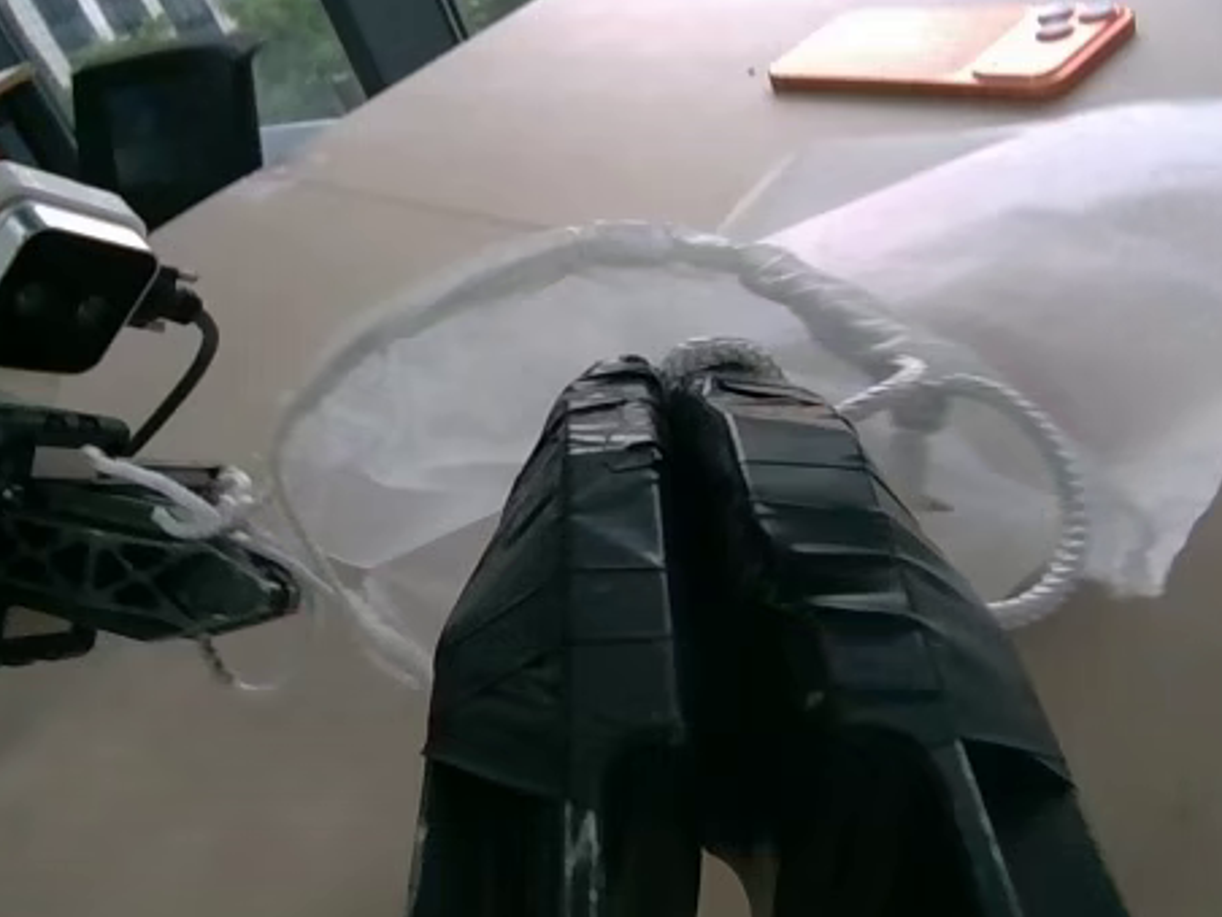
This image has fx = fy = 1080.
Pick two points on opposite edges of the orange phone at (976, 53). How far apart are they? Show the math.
Real size: about 15.2 cm
Edge pixels: (776, 61), (1114, 49)
Apparent size = sqrt((1114 - 776)^2 + (61 - 49)^2) = 338 px
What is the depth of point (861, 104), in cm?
46.2
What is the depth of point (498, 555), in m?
0.069
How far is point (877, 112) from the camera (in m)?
0.448
